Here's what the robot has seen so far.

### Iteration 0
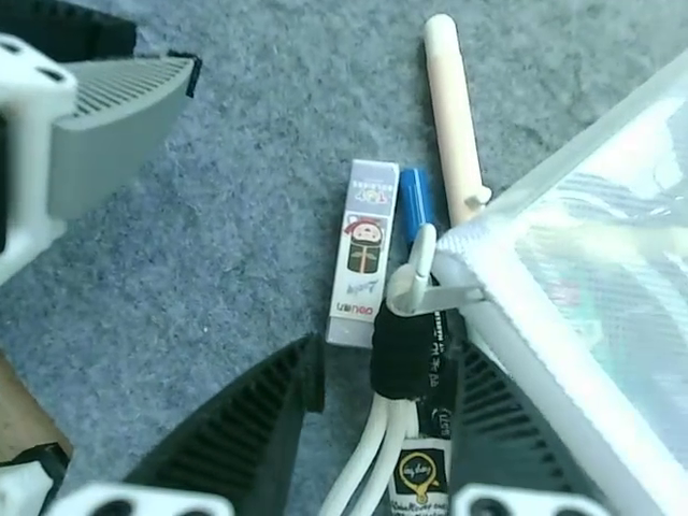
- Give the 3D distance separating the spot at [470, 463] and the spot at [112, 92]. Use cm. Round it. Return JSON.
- {"result_cm": 11}
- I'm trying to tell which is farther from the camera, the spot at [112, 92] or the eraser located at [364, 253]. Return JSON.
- {"result": "eraser located at [364, 253]"}
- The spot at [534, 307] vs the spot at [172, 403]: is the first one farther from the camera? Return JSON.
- {"result": false}

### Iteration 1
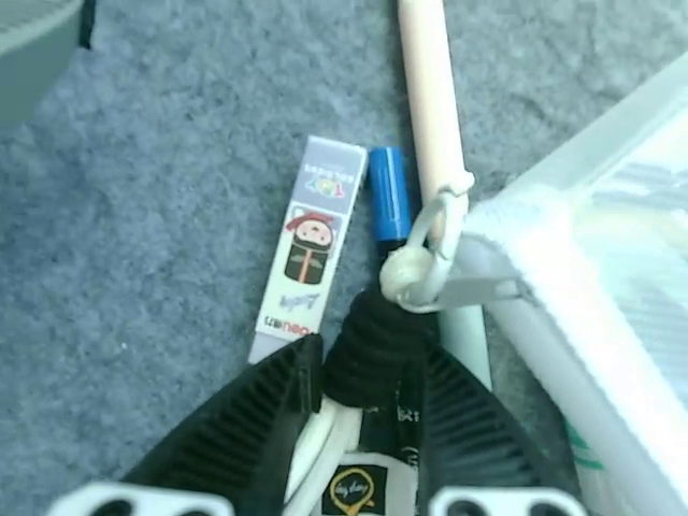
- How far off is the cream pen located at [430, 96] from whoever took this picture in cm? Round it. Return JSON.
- {"result_cm": 13}

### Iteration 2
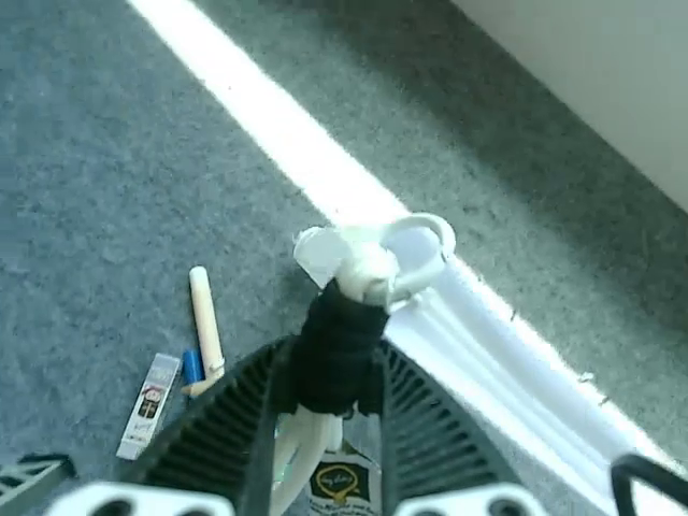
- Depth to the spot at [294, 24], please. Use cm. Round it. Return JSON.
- {"result_cm": 40}
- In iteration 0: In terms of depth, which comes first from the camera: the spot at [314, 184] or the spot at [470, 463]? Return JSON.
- {"result": "spot at [470, 463]"}
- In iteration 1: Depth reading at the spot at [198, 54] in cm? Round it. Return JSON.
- {"result_cm": 14}

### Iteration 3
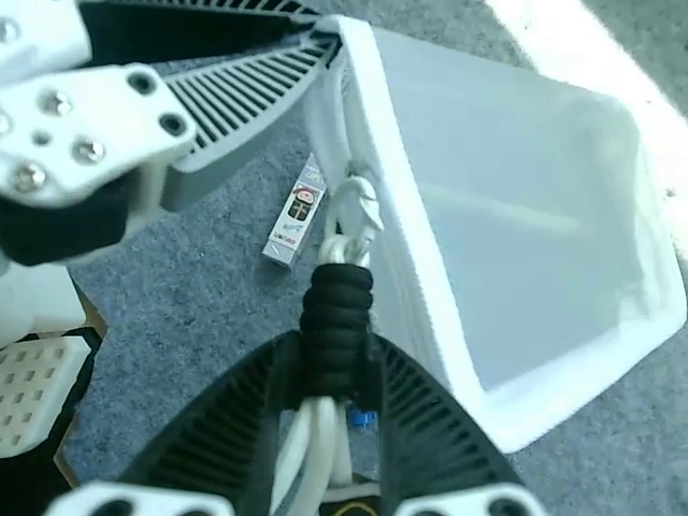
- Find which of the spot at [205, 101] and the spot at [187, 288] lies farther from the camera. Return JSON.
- {"result": "spot at [187, 288]"}
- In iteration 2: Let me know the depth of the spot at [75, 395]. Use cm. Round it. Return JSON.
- {"result_cm": 30}
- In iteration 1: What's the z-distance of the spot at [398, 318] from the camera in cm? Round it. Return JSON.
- {"result_cm": 11}
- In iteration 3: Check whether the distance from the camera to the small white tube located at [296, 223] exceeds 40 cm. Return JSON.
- {"result": false}
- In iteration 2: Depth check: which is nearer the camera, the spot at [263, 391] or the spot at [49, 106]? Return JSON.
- {"result": "spot at [263, 391]"}
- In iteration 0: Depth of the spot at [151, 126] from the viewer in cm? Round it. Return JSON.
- {"result_cm": 12}
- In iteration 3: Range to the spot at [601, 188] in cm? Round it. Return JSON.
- {"result_cm": 28}
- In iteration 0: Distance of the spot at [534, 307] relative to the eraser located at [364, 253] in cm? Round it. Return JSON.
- {"result_cm": 6}
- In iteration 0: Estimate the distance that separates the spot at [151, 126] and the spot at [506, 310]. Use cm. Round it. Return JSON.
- {"result_cm": 9}
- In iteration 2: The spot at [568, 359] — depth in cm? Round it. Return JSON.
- {"result_cm": 36}
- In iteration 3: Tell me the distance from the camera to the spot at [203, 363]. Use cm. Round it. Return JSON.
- {"result_cm": 25}
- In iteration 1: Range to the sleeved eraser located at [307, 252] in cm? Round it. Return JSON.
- {"result_cm": 12}
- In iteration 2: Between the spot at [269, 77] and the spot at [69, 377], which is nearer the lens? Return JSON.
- {"result": "spot at [69, 377]"}
